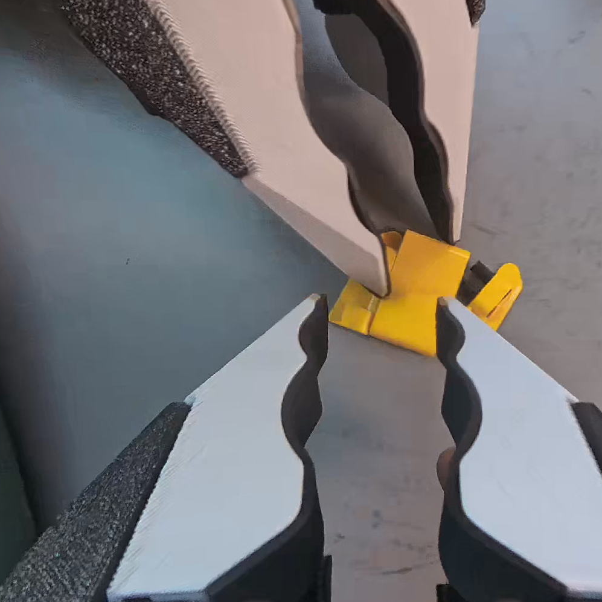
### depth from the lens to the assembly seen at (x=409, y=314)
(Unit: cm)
16.3 centimetres

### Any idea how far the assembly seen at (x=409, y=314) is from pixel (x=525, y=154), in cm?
7.4 centimetres

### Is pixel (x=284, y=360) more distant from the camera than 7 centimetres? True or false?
true

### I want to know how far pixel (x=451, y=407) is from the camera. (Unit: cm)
10.4 centimetres

